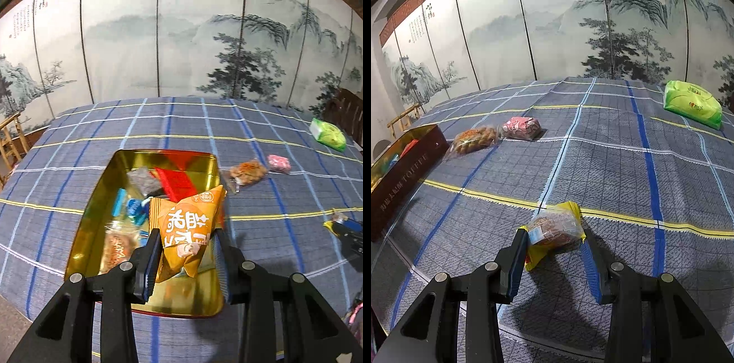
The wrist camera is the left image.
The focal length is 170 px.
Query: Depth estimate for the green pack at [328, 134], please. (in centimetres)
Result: 39.7
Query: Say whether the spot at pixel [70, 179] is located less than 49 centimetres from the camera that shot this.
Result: yes
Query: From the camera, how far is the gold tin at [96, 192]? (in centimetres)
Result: 22.7
